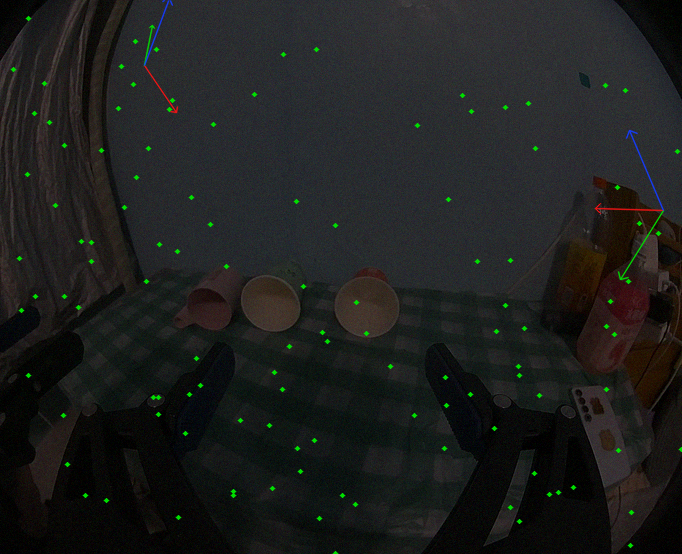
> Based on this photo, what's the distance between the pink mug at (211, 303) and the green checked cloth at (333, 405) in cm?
Around 26.0 cm
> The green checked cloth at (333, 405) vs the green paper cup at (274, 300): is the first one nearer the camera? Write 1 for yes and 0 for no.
1
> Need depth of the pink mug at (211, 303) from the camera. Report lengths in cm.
Around 39.8 cm
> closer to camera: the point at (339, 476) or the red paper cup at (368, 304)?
The point at (339, 476)
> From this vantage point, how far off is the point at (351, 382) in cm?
Around 28.6 cm
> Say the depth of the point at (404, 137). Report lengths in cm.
Around 36.6 cm
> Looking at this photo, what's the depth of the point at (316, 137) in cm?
Around 39.6 cm
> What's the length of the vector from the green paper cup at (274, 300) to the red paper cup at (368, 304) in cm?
Around 14.1 cm
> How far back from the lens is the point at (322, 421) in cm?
Around 23.8 cm
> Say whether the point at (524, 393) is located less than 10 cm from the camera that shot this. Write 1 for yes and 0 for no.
0
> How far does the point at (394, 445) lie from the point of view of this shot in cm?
Around 20.8 cm
